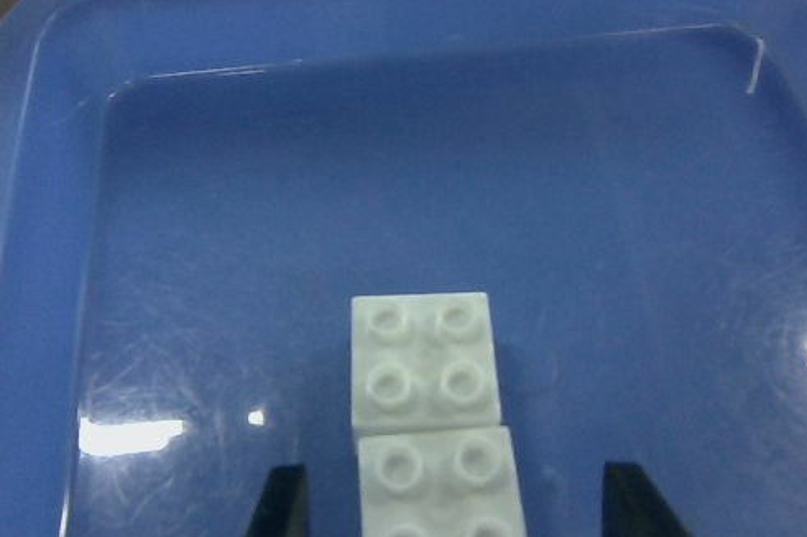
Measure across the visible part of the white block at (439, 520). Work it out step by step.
Real size ≈ 3.2 cm
Edge pixels: (363, 528), (521, 513)
Size in the image = √((521 - 363)² + (528 - 513)²) = 159 px
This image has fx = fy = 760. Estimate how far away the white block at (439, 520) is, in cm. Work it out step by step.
Distance from the camera = focal length · real size / size in the image = 760 · 3.2 / 159 = 15.3 cm
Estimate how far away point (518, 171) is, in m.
0.228
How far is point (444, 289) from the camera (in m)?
0.205
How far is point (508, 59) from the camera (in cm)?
25.5
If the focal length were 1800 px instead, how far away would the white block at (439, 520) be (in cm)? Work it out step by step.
Distance from the camera = focal length · real size / size in the image = 1800 · 3.2 / 159 = 36.2 cm
